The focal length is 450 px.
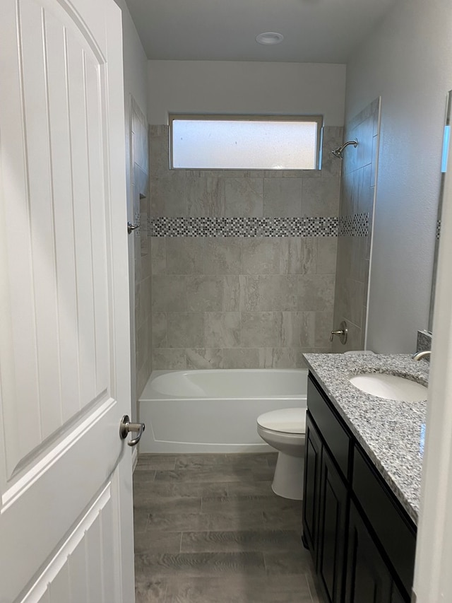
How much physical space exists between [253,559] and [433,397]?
1942 millimetres

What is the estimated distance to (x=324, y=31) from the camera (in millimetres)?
2871

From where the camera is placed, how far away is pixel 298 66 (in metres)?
3.43

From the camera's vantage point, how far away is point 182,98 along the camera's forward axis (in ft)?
11.4

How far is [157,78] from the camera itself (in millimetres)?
3428

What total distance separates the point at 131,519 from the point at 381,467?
778 mm

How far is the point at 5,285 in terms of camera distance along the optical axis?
27.6 inches

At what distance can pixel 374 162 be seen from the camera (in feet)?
8.98

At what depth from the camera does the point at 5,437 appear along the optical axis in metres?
0.70

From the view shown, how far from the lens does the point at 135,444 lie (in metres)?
1.25

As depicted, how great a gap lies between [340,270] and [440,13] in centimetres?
189

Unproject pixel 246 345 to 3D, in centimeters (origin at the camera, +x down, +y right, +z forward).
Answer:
(37, 17, 378)

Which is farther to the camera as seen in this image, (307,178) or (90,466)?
(307,178)

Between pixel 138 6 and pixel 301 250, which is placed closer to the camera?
pixel 138 6

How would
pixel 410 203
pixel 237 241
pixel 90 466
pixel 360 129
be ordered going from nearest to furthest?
1. pixel 90 466
2. pixel 410 203
3. pixel 360 129
4. pixel 237 241

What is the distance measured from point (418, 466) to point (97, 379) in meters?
0.80

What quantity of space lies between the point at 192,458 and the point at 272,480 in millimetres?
611

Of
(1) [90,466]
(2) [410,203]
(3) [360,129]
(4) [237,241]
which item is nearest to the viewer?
(1) [90,466]

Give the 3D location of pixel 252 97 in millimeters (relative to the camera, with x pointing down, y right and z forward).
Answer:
(-1577, 205, 3469)

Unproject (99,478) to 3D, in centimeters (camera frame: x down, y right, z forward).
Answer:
(43, -30, 108)

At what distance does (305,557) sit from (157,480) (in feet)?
3.46

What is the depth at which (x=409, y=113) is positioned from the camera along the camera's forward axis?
2.26m

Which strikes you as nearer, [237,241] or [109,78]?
[109,78]
